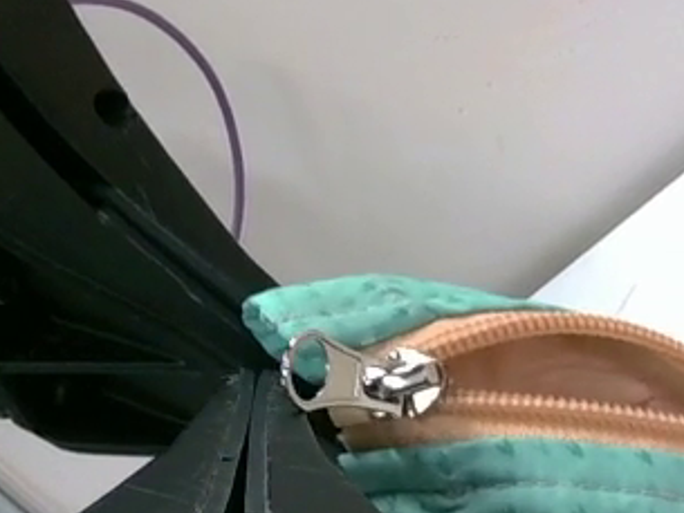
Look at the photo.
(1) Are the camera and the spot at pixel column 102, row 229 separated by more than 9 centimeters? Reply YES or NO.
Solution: YES
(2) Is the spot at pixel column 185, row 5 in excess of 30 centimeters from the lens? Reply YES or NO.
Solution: YES
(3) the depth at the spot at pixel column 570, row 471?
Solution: 12.5 centimeters
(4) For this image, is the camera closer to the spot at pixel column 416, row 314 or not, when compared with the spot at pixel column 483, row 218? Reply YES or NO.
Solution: YES
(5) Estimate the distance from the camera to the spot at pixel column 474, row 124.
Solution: 71.3 centimeters
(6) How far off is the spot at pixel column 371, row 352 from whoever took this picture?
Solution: 13.6 centimeters
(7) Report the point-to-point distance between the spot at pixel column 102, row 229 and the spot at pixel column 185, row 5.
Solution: 51.7 centimeters
